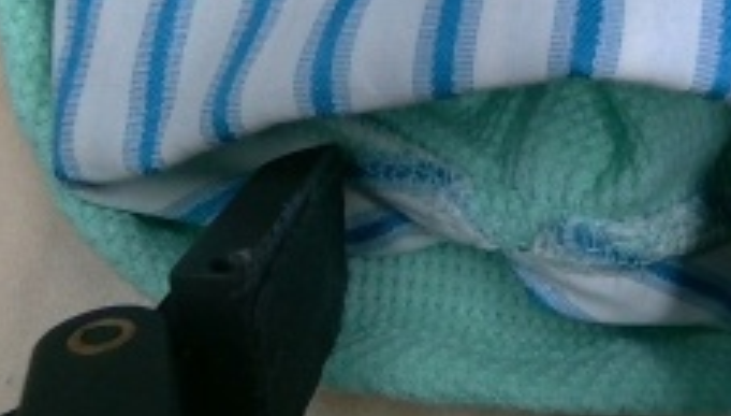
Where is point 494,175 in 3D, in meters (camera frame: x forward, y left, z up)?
(0.086, -0.016, 0.004)

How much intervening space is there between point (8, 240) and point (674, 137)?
100mm

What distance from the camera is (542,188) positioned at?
0.276 ft

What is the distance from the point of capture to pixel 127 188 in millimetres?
92

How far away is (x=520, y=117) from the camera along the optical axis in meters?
0.083

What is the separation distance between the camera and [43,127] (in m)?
0.114

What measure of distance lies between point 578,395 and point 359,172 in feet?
0.147

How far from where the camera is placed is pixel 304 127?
0.287ft

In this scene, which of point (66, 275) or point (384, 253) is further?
point (66, 275)

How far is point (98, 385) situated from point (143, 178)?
33mm

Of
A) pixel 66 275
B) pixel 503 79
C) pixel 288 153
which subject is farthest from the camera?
pixel 66 275

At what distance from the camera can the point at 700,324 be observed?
0.279 ft

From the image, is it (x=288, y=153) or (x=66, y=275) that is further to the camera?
(x=66, y=275)

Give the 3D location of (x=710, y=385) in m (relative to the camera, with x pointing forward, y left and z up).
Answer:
(0.086, -0.044, -0.023)

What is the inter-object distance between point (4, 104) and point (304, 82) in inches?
2.62

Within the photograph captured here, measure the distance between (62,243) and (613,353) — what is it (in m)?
0.084

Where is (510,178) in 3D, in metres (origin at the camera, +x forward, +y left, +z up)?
(0.085, -0.018, 0.004)

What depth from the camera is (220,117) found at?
81mm

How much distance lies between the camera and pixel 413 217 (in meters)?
0.091

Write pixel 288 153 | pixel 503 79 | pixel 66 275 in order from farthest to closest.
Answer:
pixel 66 275 → pixel 288 153 → pixel 503 79

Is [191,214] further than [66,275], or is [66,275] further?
[66,275]

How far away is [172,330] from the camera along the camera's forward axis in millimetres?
69
